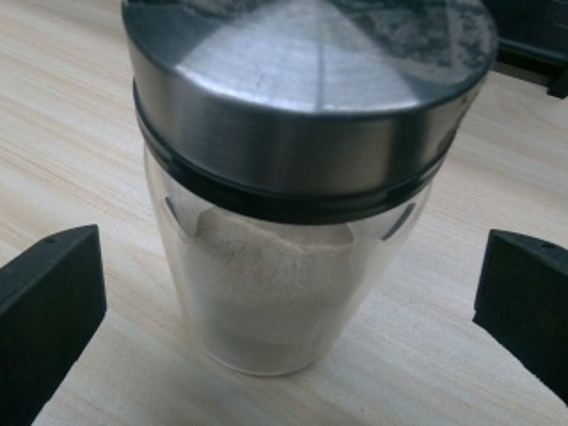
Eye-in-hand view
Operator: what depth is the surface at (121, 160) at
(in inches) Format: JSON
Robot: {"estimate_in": 7.0}
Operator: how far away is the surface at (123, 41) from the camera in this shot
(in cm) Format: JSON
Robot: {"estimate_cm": 23.5}
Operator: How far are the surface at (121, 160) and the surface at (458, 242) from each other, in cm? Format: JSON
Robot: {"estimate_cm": 15.6}
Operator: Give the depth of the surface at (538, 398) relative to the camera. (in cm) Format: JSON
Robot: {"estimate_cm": 13.6}
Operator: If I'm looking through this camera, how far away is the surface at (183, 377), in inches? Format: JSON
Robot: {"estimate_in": 4.9}
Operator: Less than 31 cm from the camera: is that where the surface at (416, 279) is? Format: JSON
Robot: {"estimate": true}
